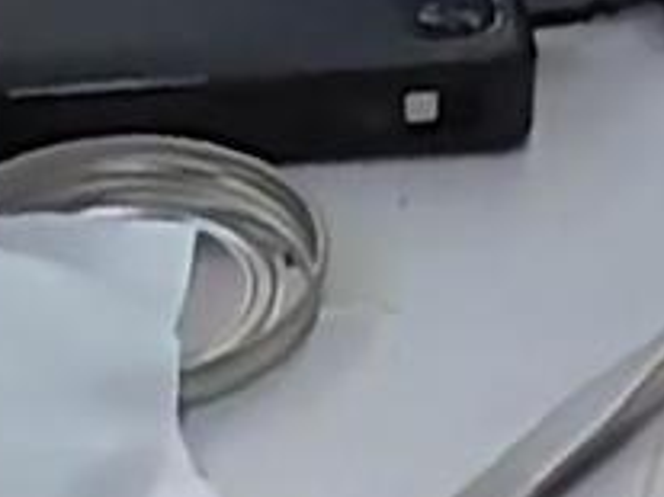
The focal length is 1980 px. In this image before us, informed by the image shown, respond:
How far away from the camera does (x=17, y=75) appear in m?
0.41

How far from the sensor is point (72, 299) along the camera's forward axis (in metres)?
0.36

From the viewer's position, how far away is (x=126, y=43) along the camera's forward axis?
0.41 meters

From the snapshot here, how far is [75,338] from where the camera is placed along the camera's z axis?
1.159 ft

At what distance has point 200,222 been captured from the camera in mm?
402

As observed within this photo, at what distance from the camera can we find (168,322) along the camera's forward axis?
0.36 meters

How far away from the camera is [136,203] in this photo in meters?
0.41

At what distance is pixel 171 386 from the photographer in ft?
1.15
